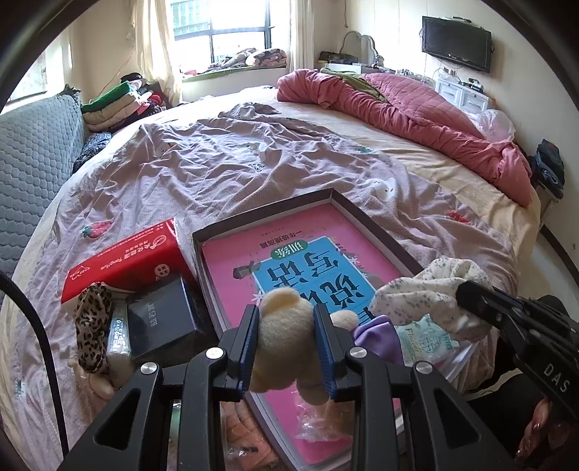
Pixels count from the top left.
The pink duvet at 416,115 sits 22in from the camera.
Taking depth into account, the spot at pixel 306,144 and the pink duvet at 416,115 are 17in apart.
The camera is separated from the dark box at 163,319 by 7in.
In camera coordinates, the cream plush bear at 282,326 has a depth of 4in.
Between the small pale green packet at 427,336 and the spot at pixel 172,110, the distance is 69in.
The camera is separated from the shallow dark-rimmed box at 372,224 by 11in.
From where the picture was taken, the spot at pixel 306,144 is about 21in away.
